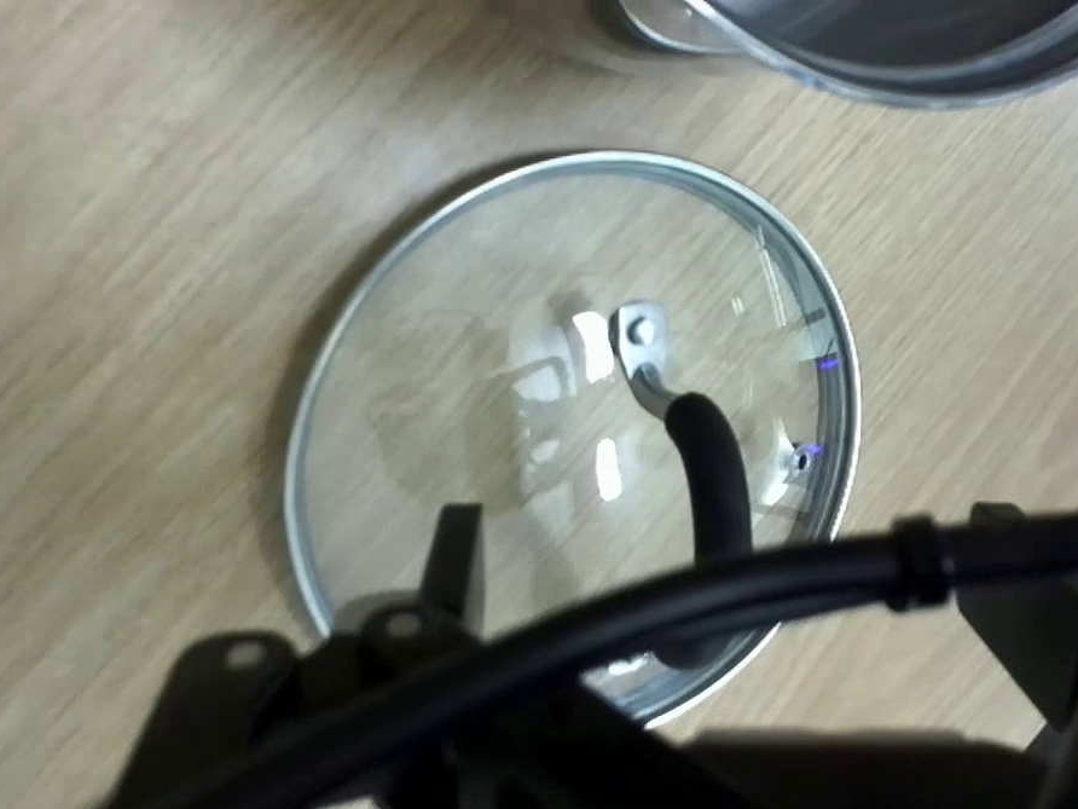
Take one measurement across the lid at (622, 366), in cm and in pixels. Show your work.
Physical span: about 16.5 cm
Endpoints: (288, 465), (839, 303)
Span in pixels = sqrt((839 - 288)^2 + (465 - 303)^2) = 574 px
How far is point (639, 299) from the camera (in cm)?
24.1
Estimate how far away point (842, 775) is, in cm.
9.2
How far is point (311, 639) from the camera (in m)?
0.233
